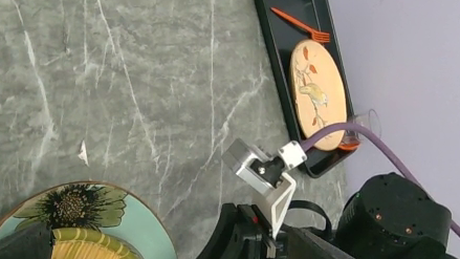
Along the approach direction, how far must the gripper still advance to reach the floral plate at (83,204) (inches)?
approx. 4.9 in

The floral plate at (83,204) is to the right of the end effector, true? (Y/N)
N

